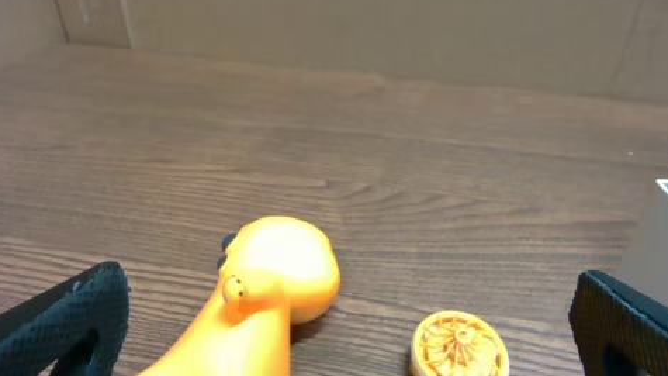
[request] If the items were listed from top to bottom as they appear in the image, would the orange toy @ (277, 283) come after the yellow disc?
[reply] No
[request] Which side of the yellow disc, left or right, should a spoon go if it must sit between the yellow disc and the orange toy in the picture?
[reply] Left
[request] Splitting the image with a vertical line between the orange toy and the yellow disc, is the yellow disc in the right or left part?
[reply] Right
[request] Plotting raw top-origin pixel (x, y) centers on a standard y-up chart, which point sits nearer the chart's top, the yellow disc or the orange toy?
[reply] The yellow disc
